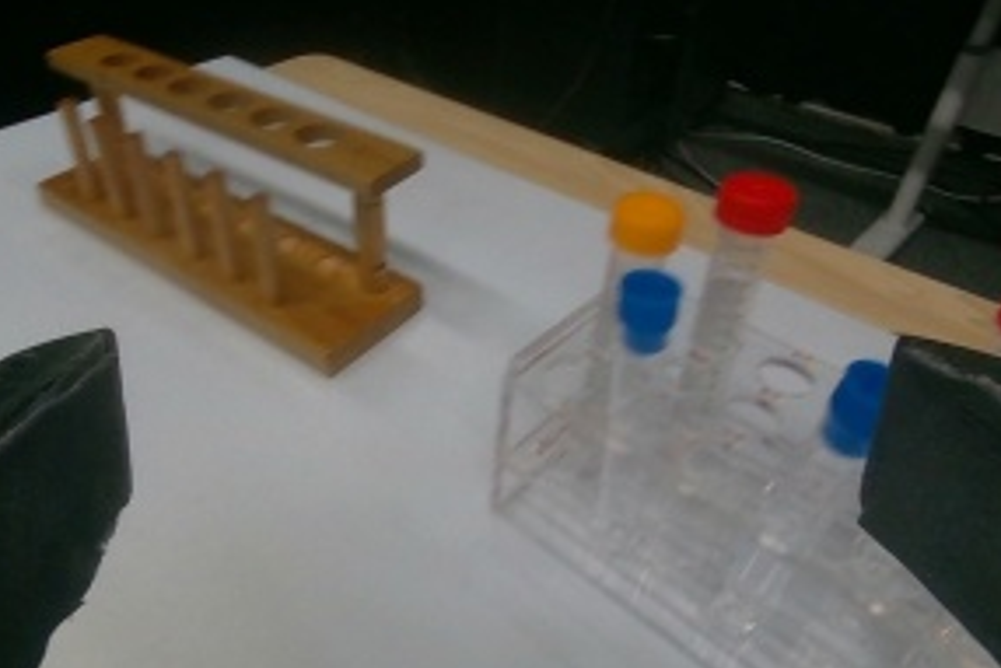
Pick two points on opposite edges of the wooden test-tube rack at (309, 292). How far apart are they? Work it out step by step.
Real size ≈ 10.0 cm
Edge pixels: (193, 290), (265, 97)
Apparent size = √((265 - 193)² + (290 - 97)²) = 206 px
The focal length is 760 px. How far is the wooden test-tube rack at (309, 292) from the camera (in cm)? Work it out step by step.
Depth = focal length · real size / apparent size = 760 · 10.0 / 206 = 36.9 cm
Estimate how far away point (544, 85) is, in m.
1.592
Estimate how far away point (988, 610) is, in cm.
7.3
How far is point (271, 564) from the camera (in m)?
0.265
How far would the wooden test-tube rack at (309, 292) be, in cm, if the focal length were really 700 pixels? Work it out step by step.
Depth = focal length · real size / apparent size = 700 · 10.0 / 206 = 34.0 cm
